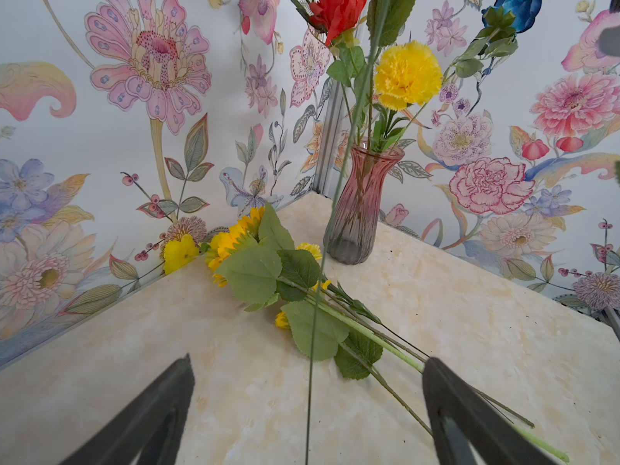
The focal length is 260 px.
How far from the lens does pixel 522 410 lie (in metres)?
0.351

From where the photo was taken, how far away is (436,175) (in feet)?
2.175

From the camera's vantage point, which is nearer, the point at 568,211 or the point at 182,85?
the point at 182,85

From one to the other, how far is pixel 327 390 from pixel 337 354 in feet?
0.143

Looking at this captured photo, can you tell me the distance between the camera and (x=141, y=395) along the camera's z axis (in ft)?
0.248

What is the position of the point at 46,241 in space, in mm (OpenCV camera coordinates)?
(-290, 9, 285)

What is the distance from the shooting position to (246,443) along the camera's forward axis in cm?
26.8

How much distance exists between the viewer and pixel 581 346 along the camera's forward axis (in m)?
0.466

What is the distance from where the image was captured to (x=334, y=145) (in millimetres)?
753

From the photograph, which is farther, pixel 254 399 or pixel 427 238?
pixel 427 238

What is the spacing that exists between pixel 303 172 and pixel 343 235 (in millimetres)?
291

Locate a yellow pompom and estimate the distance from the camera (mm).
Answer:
(406, 74), 267 mm

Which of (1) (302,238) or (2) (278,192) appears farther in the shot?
(2) (278,192)

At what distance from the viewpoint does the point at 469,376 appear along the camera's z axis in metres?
0.377

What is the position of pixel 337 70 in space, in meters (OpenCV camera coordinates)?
(0.038, -0.211, 0.359)

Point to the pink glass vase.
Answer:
(360, 205)

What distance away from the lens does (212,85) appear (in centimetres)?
38.3

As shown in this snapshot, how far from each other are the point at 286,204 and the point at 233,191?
0.732 feet

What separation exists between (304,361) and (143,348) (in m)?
0.200
